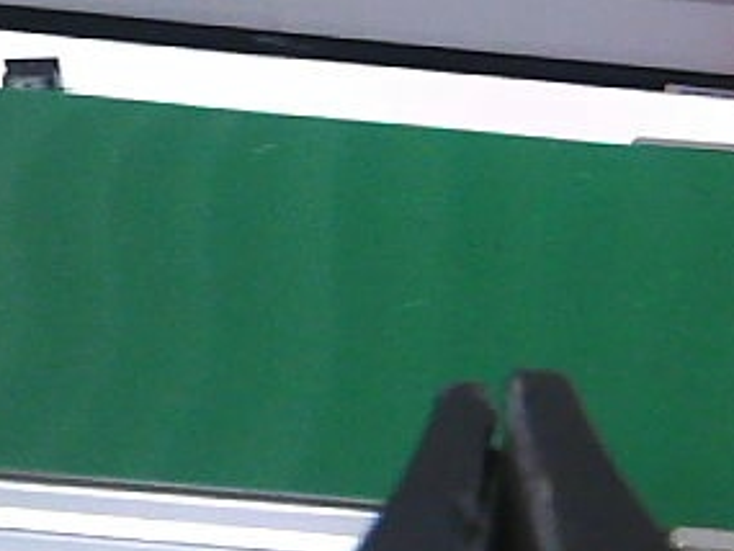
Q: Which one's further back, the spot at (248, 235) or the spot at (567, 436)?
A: the spot at (248, 235)
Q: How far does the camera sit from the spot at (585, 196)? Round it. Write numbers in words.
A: thirty-four centimetres
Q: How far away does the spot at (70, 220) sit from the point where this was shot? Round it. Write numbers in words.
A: thirty-three centimetres
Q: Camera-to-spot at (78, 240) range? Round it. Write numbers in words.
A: thirty-two centimetres
